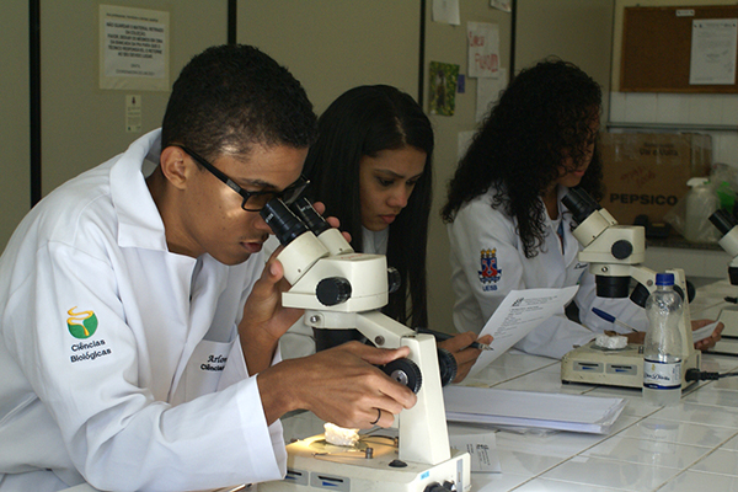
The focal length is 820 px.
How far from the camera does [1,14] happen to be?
235 cm

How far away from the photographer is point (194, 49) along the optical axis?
2.89 metres

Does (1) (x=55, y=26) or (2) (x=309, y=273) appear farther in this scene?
(1) (x=55, y=26)

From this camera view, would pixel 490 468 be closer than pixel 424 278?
Yes

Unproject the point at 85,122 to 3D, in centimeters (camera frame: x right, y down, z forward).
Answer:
(-90, -39, 260)

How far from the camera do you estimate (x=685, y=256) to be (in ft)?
15.4

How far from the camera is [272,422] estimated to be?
1164mm

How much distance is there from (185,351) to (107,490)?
1.08ft

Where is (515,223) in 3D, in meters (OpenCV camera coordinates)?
(0.47, -0.07, 2.58)

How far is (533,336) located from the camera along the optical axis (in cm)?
229

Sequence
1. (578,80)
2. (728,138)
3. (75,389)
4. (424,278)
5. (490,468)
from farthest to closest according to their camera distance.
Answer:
(728,138), (578,80), (424,278), (490,468), (75,389)

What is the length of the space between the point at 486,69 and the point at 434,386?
3643mm

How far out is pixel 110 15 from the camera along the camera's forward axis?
2.62 m

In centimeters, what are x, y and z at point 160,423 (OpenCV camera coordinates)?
(-29, 25, 113)

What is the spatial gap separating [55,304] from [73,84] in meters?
1.60

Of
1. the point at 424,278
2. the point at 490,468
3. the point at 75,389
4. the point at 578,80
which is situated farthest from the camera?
the point at 578,80

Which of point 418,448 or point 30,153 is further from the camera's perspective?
point 30,153

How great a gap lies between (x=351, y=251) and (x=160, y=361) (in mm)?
412

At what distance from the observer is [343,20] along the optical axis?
3586 mm

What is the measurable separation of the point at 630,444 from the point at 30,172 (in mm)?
1902

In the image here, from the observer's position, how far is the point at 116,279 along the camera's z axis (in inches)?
48.7

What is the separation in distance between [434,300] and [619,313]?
1.66 meters

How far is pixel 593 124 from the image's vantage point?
101 inches
